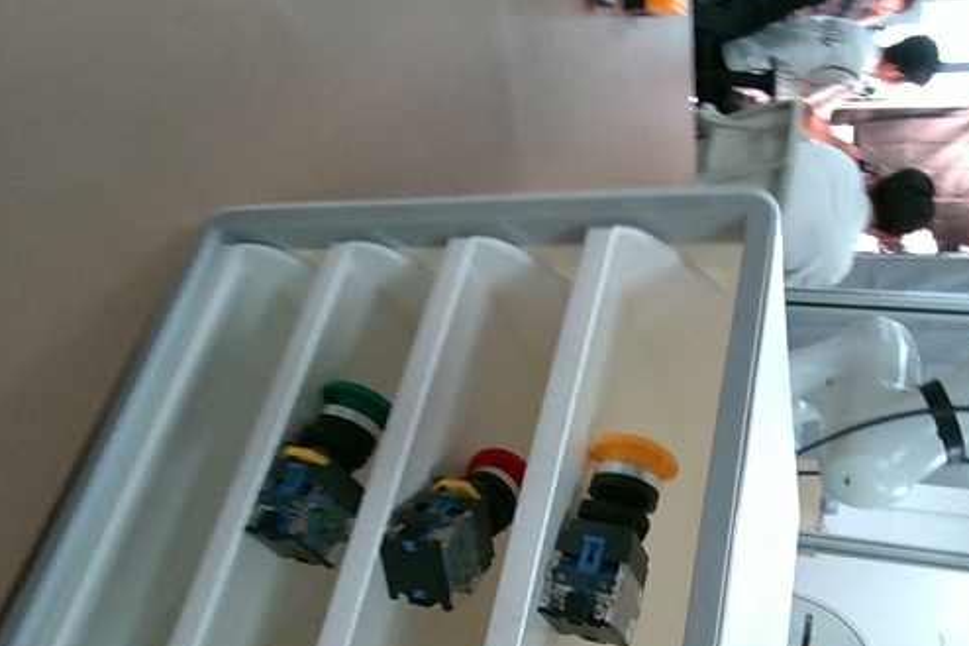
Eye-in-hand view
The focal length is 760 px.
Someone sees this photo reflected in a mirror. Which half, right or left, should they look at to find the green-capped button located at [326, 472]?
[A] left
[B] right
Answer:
B
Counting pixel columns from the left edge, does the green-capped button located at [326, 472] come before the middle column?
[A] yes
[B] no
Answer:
A
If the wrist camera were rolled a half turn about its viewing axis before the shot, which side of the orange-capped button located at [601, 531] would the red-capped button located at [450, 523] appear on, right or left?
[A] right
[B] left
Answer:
A
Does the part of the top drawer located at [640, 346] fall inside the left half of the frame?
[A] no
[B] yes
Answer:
A
